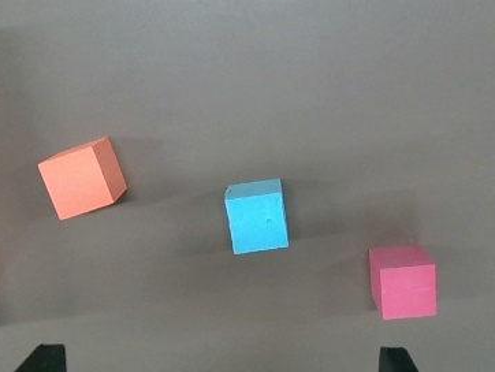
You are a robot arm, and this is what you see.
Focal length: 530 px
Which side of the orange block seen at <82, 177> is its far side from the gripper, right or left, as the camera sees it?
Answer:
Left.
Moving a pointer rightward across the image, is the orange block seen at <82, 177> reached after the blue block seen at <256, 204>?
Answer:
No.
